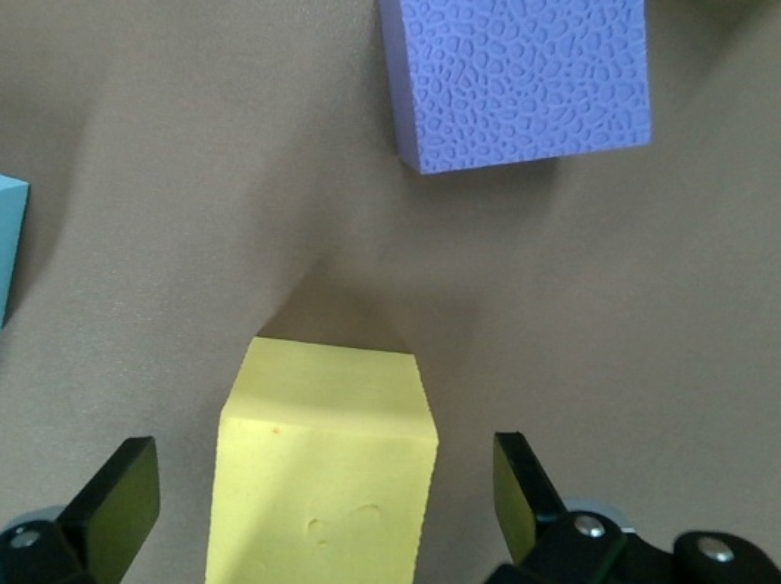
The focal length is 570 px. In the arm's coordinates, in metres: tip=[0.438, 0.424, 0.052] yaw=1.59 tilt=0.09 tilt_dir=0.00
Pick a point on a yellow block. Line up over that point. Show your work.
Yellow block: at (325, 452)
Spot straight below the gripper: (326, 444)
Offset right in the image: about 0.001 m
Offset up in the image: about 0.003 m
Image right, in the arm's axes = (cos(yaw), sin(yaw)) = (cos(1.59), sin(1.59)) = (-0.019, 1.000)
Image up, in the arm's axes = (-sin(yaw), cos(yaw)) = (-1.000, -0.019)
Move = offset right * image right + offset up * image up = 0.001 * (-0.019, 1.000) + 0.003 * (-1.000, -0.019) = (-0.003, 0.001) m
Goal = tip + move = (0.438, 0.424) + (-0.003, 0.001) = (0.435, 0.425) m
Length of the move = sqrt((-0.003)^2 + 0.001^2) = 0.003 m
Lined up before the move (within 0.02 m)? 0.003 < 0.02, so yes
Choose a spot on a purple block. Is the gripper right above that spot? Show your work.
Purple block: at (513, 9)
Spot straight below the gripper: (326, 444)
Offset right in the image: about 0.049 m
Offset up in the image: about 0.117 m
Image right, in the arm's axes = (cos(yaw), sin(yaw)) = (cos(1.59), sin(1.59)) = (-0.019, 1.000)
Image up, in the arm's axes = (-sin(yaw), cos(yaw)) = (-1.000, -0.019)
Move = offset right * image right + offset up * image up = 0.049 * (-0.019, 1.000) + 0.117 * (-1.000, -0.019) = (-0.118, 0.047) m
Goal = tip + move = (0.438, 0.424) + (-0.118, 0.047) = (0.320, 0.471) m
Length of the move = sqrt((-0.118)^2 + 0.047^2) = 0.127 m
Lined up (within 0.02 m)? 0.127 >= 0.02, so no
